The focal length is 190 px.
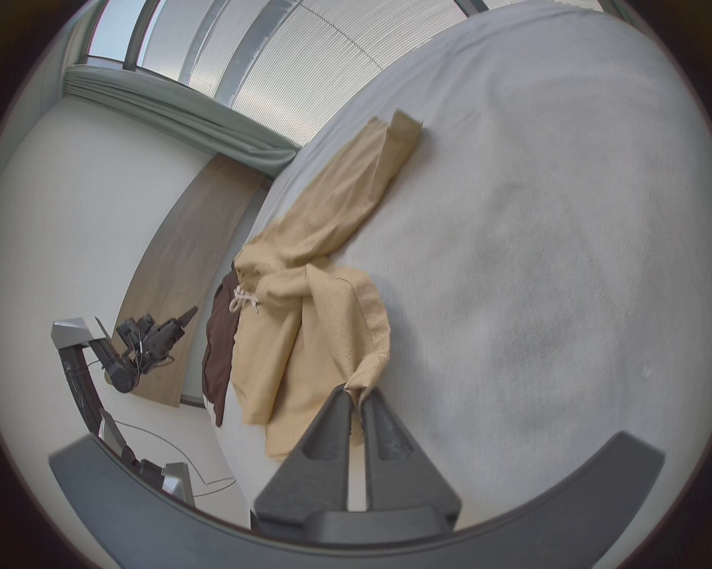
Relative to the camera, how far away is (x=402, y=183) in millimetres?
158

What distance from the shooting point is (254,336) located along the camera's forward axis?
275 millimetres

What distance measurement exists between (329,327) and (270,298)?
5.57 inches

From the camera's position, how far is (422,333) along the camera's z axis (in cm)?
10.1

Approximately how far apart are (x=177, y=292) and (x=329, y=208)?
95.3cm

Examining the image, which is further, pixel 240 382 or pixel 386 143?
pixel 240 382

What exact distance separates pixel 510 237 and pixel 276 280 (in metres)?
0.221

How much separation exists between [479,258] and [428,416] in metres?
0.084

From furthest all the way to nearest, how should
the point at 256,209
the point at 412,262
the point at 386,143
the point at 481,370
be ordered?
the point at 256,209
the point at 386,143
the point at 412,262
the point at 481,370

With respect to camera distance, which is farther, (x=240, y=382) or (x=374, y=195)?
(x=240, y=382)

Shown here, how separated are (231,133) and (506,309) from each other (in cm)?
146.9

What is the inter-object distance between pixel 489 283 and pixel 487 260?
12 millimetres

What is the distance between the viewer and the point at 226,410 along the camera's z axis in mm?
338

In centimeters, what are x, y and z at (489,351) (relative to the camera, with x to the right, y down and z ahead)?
(6.0, 3.0, 7.1)

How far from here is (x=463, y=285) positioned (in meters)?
0.092

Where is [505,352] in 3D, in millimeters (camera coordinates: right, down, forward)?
(64, 29, 66)

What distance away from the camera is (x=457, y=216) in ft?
0.355

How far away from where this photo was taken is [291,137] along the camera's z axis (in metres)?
1.027

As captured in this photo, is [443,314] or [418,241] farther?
[418,241]

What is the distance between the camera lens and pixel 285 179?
76.6 centimetres

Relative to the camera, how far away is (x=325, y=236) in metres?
0.198

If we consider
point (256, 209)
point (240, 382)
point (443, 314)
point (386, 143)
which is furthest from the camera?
point (256, 209)

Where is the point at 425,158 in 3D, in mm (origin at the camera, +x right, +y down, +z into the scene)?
(63, -113, 147)
